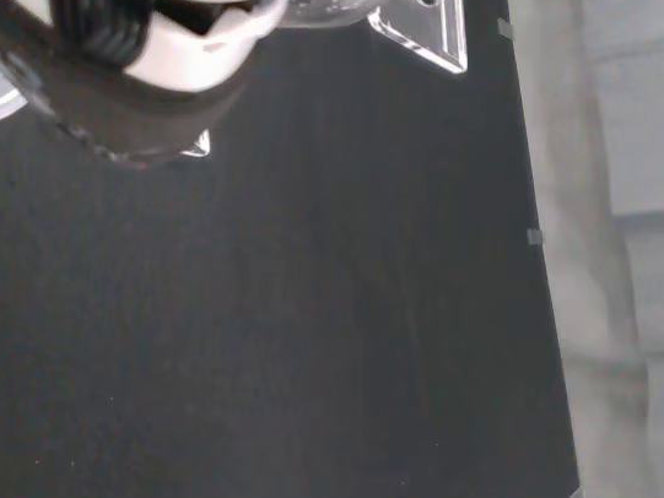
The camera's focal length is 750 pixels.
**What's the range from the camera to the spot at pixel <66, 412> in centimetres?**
From the lens, the spot at pixel <66, 412> is about 34.2 centimetres away.

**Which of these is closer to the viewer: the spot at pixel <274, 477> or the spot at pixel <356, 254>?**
In the depth comparison of the spot at pixel <274, 477> and the spot at pixel <356, 254>, the closer one is the spot at pixel <274, 477>.

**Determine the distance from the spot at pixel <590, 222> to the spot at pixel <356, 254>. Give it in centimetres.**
The spot at pixel <590, 222> and the spot at pixel <356, 254> are 60.0 centimetres apart.

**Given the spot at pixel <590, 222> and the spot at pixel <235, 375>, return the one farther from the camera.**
Out of the spot at pixel <590, 222> and the spot at pixel <235, 375>, the one further from the camera is the spot at pixel <590, 222>.

